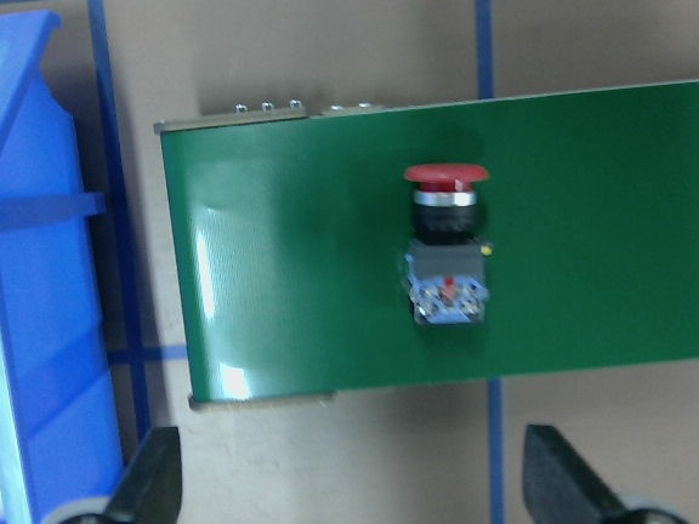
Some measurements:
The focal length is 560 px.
up/down move to align with the red cap (tool frame) (centimetres; count down as positive)	-7.2
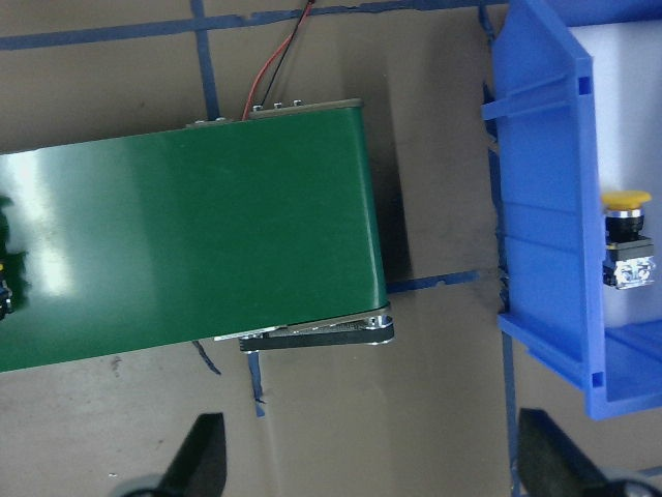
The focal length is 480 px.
up/down move to align with the yellow-capped button at 628,199 (tool frame) (centimetres; use signs: + is down)	-7.2
